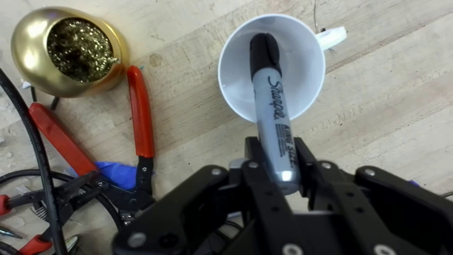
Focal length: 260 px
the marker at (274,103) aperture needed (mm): 20
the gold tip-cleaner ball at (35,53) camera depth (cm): 17
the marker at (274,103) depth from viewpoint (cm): 17
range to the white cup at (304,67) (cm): 19
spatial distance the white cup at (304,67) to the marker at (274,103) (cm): 5
